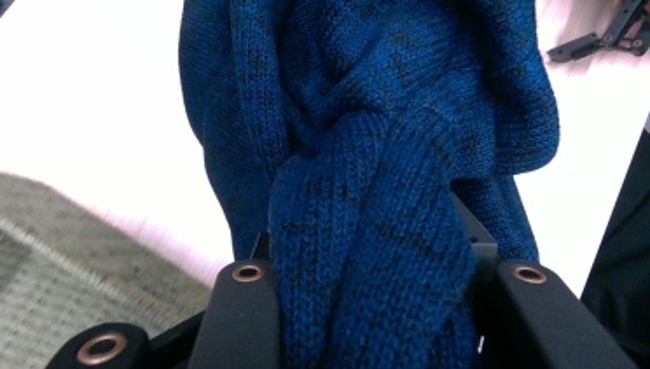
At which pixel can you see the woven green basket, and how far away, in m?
[30, 275], 0.320 m

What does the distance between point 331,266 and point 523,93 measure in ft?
0.22

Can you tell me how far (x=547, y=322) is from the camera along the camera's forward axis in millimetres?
58

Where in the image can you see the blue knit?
(373, 137)

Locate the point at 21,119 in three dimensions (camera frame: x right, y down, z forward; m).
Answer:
(-0.283, -0.060, 0.358)

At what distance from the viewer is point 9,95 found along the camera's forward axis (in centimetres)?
36.3

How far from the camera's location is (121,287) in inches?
8.44

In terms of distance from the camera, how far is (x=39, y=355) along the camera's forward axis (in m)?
0.31

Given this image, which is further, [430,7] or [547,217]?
[547,217]

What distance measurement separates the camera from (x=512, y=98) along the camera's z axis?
3.83 inches

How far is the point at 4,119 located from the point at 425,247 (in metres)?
0.43

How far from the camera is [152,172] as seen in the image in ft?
1.14

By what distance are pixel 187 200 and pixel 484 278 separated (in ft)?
1.01

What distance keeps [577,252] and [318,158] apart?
34.1 centimetres

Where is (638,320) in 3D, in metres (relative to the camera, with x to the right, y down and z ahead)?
(0.348, 0.151, 0.409)

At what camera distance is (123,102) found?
1.182 ft

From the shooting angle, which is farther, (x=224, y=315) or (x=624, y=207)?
(x=624, y=207)

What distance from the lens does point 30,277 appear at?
0.32 m

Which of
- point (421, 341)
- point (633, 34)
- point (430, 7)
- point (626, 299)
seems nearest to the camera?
point (421, 341)
